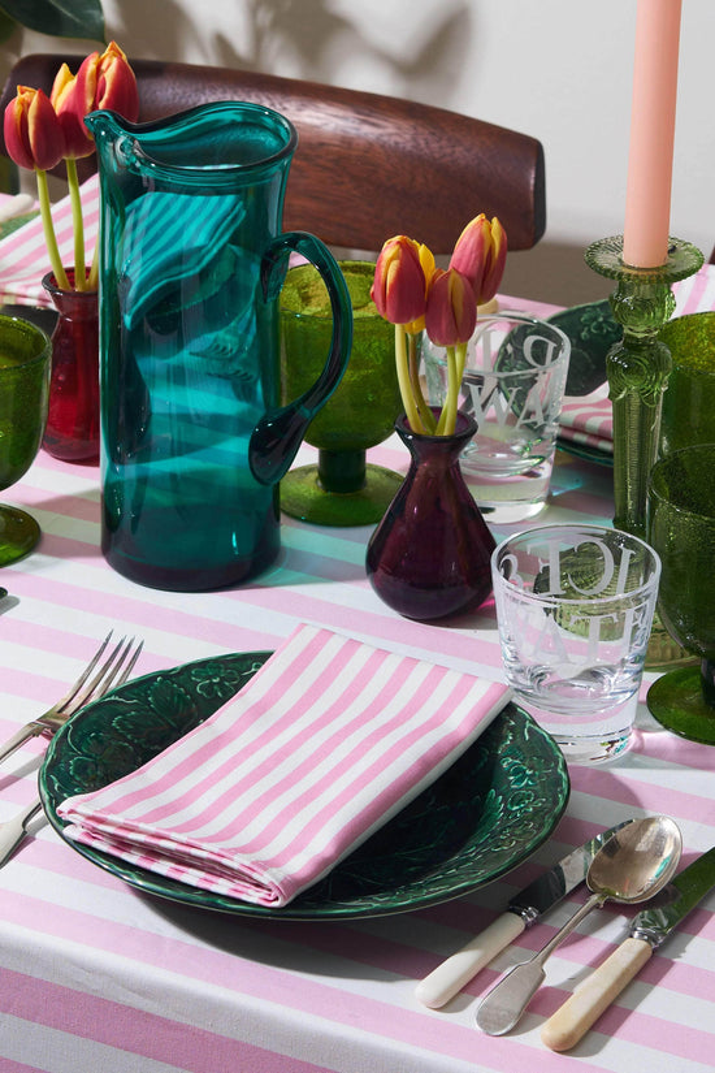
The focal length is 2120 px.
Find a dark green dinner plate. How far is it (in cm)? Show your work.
Location: (391, 859)
Endpoints: (48, 749), (547, 835)
Apparent span = √((547 − 48)² + (835 − 749)²) = 506 px
Physical span ≈ 21.8 cm
Depth = focal length × physical span / apparent span = 2120 × 21.8 / 506 = 91.3 cm
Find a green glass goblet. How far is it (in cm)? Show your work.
Location: (346, 407)
Endpoints: (341, 262), (346, 524)
Apparent span = √((346 − 341)² + (524 − 262)²) = 262 px
Physical span ≈ 14.3 cm
Depth = focal length × physical span / apparent span = 2120 × 14.3 / 262 = 115.7 cm
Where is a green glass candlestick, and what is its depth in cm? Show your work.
Location: (640, 388)
Endpoints: (620, 236), (648, 665)
Apparent span = √((648 − 620)² + (665 − 236)²) = 430 px
Physical span ≈ 21.2 cm
Depth = focal length × physical span / apparent span = 2120 × 21.2 / 430 = 104.5 cm
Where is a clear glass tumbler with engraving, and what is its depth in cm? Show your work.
Location: (577, 630)
Endpoints: (567, 526), (590, 762)
Apparent span = √((590 − 567)² + (762 − 526)²) = 237 px
Physical span ≈ 10.8 cm
Depth = focal length × physical span / apparent span = 2120 × 10.8 / 237 = 96.6 cm
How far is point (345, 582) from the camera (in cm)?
111.4
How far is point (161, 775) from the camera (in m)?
0.906
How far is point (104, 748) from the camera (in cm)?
92.9
